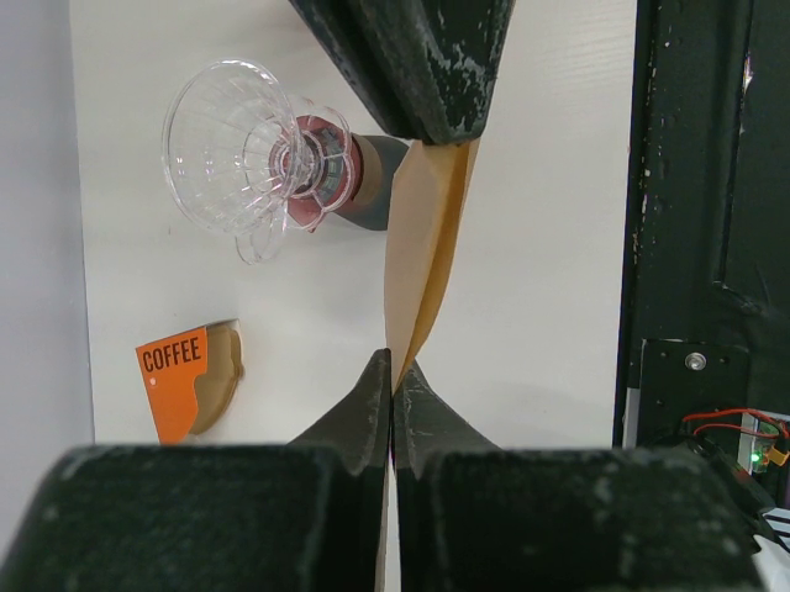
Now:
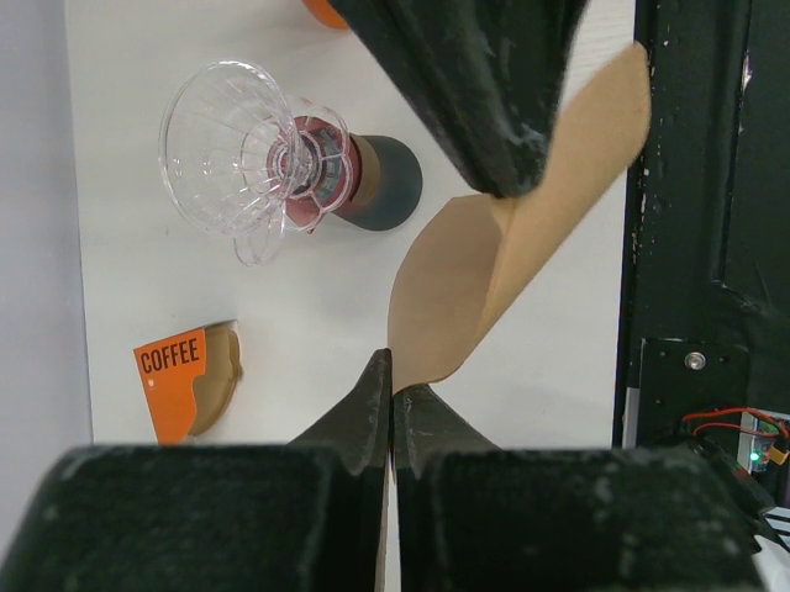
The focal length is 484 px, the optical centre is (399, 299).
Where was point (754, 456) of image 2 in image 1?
[755, 457]
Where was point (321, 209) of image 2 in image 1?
[323, 208]
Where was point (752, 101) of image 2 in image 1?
[753, 102]
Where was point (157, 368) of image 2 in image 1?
[159, 366]
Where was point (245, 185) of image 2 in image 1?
[247, 184]
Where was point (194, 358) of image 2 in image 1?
[195, 357]
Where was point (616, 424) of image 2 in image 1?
[616, 425]
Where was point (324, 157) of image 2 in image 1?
[325, 156]
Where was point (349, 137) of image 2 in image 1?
[351, 137]
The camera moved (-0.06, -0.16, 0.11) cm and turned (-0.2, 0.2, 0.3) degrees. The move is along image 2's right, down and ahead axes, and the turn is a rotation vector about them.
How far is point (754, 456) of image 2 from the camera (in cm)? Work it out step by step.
Match in image 1: (755, 457)
Lens distortion: small
Corrected for the turn = (755, 457) rotated by (0.2, -0.2, -0.3) degrees = (753, 453)
Disparity in y = 453 - 456 = -3 px, too small to triangulate
Depth ≈ 36.6 cm
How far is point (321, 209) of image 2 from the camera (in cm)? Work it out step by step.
Match in image 1: (323, 208)
Lens distortion: small
Corrected for the turn = (323, 208) rotated by (0.2, -0.2, -0.3) degrees = (321, 207)
Disparity in y = 207 - 209 = -2 px, too small to triangulate
Depth ≈ 35.5 cm
